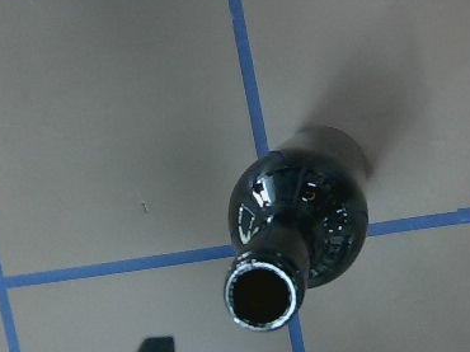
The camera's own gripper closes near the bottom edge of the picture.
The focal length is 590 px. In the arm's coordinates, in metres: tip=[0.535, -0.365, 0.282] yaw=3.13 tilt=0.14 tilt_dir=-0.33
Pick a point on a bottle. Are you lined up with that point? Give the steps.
Bottle: pixel (297, 207)
Spot straight below the gripper: (368, 231)
Gap right in the image ≈ -0.032 m
Gap up in the image ≈ 0.017 m
Image right, in the arm's axes = (cos(yaw), sin(yaw)) = (cos(3.13), sin(3.13)) = (-1.000, 0.012)
Image up, in the arm's axes = (-sin(yaw), cos(yaw)) = (-0.012, -1.000)
Move = gap right × image right + gap up × image up = -0.032 × (-1.000, 0.012) + 0.017 × (-0.012, -1.000) = (0.032, -0.017) m
Goal = tip + move = (0.535, -0.365) + (0.032, -0.017) = (0.567, -0.382) m
Length of the move = √(0.032² + (-0.017)²) = 0.036 m
Lined up (within 0.02 m)? 0.036 ≥ 0.02, so no
